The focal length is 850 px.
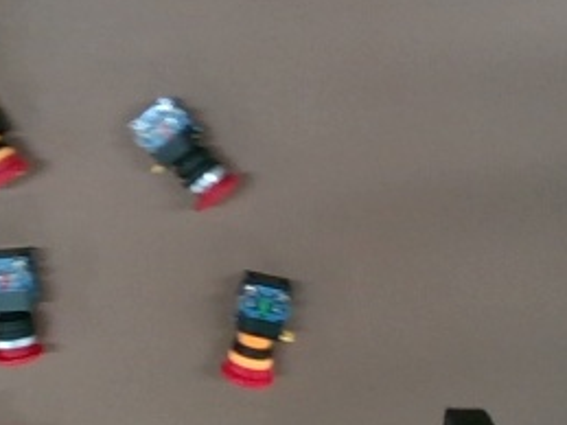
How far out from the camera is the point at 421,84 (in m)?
0.591

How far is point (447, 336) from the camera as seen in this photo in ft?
2.084

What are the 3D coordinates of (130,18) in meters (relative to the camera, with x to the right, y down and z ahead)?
(-0.105, -0.133, 0.571)

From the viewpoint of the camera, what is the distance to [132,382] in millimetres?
632

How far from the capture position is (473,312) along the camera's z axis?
24.88 inches

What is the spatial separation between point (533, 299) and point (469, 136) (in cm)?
12.9

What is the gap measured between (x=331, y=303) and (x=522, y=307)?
13.9 centimetres

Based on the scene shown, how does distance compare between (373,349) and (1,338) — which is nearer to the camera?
(1,338)

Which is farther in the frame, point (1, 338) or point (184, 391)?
point (184, 391)

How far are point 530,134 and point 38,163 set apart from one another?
1.142 feet

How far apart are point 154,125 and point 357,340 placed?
0.217m

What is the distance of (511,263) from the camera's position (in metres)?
0.625

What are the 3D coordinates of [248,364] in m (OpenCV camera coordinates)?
(-0.025, 0.105, 0.601)

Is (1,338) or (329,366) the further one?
(329,366)

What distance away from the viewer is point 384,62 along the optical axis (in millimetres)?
586

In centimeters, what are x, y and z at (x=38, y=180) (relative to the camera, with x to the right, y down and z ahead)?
(-17.4, -2.3, 59.4)

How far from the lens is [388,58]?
58.6 cm

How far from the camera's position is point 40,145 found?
1.931 feet

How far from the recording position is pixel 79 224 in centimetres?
60.3

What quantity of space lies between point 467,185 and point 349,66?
120 mm

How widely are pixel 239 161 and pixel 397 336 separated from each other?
173 mm
